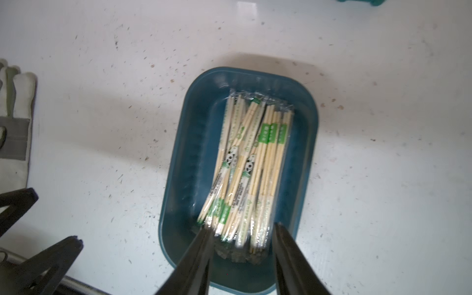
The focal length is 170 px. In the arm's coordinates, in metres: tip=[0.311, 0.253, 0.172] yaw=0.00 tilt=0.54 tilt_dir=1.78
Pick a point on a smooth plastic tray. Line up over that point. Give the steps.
Smooth plastic tray: pixel (238, 278)
Spot straight below the gripper: (252, 189)
Offset right in the picture ≈ -0.019 m
Offset up in the picture ≈ -0.109 m
Picture right, in the arm's axes = (cos(yaw), sin(yaw)) = (cos(0.00), sin(0.00)) = (1.000, 0.000)
Picture up, in the arm's axes = (-sin(yaw), cos(yaw)) = (0.000, 1.000)
Move = offset right × picture right + offset up × picture up = -0.019 × (1.000, 0.000) + (-0.109) × (0.000, 1.000) = (-0.019, -0.109) m
Goal = tip + move = (0.311, 0.253) + (-0.019, -0.109) = (0.292, 0.144) m
Distance to move = √((-0.019)² + (-0.109)²) = 0.111 m
Lined up before moving (within 0.02 m)? 0.111 ≥ 0.02, so no
